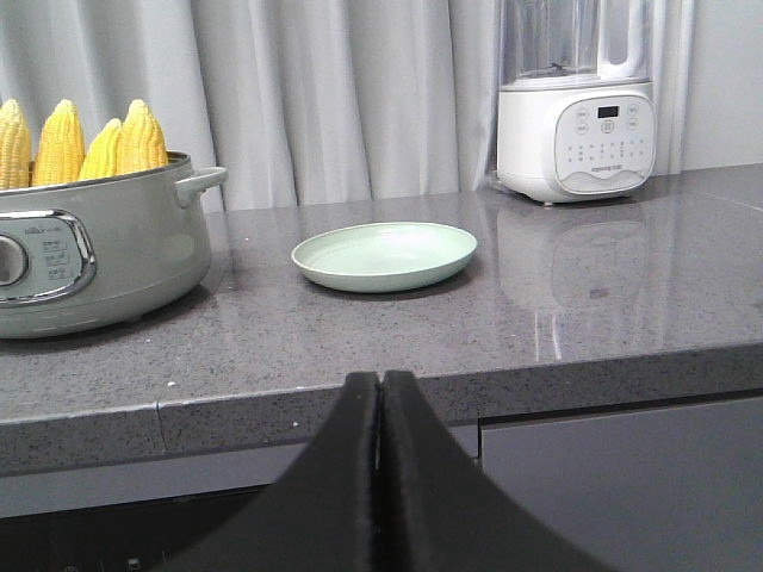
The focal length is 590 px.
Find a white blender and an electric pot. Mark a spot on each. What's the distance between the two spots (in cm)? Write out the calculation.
White blender: at (576, 110), depth ~ 81.1 cm
Electric pot: at (99, 250), depth ~ 49.4 cm
Offset in the image plane ~ 53.9 cm
Depth offset = 81.1 - 49.4 = 31.7 cm
Distance = sqrt(offset in the image plane**2 + depth offset**2) = sqrt(53.9**2 + 31.7**2) = 62.5 cm
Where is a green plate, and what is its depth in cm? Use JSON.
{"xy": [379, 256], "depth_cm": 68.1}
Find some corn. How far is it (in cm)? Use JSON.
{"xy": [62, 140], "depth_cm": 63.3}
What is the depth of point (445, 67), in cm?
98.3
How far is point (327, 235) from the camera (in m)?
0.706
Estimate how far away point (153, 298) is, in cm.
53.8
